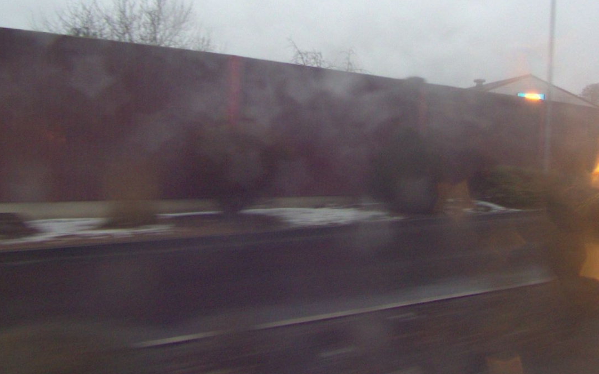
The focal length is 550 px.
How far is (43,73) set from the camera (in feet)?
31.8

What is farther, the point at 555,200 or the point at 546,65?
the point at 546,65

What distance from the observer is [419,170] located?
1231 centimetres

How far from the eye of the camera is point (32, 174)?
9.77 metres

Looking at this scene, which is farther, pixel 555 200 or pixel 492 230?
pixel 492 230

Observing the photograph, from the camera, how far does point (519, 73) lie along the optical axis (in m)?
49.0

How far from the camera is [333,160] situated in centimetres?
1359

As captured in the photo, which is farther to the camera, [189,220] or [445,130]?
[445,130]

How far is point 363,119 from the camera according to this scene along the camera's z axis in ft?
46.0

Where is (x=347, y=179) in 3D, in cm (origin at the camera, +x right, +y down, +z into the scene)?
(121, -20, 1391)

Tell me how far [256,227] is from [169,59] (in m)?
3.84

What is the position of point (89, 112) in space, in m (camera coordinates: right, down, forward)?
(-3.99, -1.36, 10.20)

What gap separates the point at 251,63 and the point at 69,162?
435 centimetres

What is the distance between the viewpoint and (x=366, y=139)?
1420cm

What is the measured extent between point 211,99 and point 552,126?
13.2 metres

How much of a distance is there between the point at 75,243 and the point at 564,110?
17.7 m

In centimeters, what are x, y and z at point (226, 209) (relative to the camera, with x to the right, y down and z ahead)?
(-147, 43, 1088)

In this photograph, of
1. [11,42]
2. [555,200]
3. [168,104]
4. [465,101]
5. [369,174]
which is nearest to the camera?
[555,200]

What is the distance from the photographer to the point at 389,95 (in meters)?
14.5

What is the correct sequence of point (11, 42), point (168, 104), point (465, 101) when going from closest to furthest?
point (11, 42) → point (168, 104) → point (465, 101)

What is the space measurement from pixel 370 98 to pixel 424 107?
7.19 ft

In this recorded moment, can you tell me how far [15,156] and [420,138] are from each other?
8454 mm

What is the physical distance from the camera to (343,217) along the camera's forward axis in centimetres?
1114
